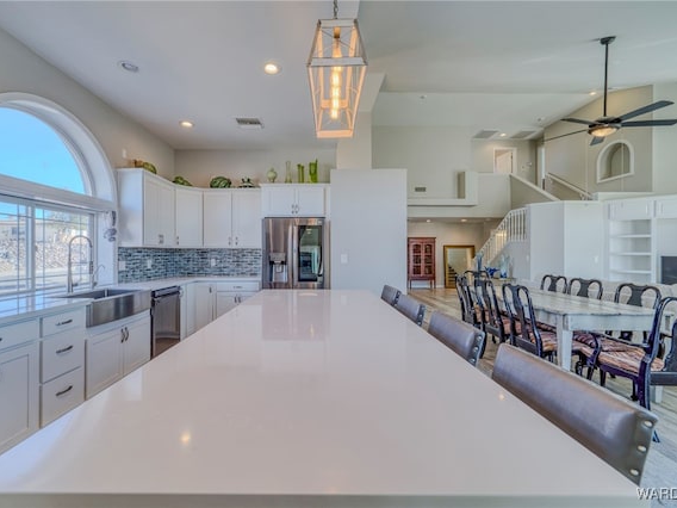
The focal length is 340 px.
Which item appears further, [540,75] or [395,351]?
[540,75]

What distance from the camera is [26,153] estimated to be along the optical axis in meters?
2.65

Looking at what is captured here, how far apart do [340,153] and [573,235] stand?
529 cm

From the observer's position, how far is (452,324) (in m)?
1.46

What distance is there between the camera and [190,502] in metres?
0.45

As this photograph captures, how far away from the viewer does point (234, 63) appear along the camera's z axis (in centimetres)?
275

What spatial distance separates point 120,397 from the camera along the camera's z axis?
2.51 ft

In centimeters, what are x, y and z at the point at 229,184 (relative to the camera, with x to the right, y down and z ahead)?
(-163, -104, 491)

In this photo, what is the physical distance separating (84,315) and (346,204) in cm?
314

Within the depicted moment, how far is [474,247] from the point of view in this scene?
37.6ft

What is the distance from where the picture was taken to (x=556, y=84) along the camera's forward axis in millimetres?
5313

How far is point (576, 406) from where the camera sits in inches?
30.4

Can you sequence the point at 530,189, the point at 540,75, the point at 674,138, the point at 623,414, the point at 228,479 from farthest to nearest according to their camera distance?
the point at 530,189 → the point at 674,138 → the point at 540,75 → the point at 623,414 → the point at 228,479

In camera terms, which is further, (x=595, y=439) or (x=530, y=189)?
(x=530, y=189)

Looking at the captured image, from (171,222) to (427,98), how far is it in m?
5.88

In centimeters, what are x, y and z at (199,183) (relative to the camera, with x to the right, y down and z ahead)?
(-219, -111, 515)

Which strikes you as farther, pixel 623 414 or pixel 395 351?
pixel 395 351

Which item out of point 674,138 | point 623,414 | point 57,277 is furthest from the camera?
point 674,138

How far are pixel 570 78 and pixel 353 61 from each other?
4.97 m

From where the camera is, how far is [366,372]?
969 mm

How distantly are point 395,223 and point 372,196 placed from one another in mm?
478

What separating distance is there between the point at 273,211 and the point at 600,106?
802 centimetres

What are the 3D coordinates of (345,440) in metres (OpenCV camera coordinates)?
(0.01, 0.34, 0.61)
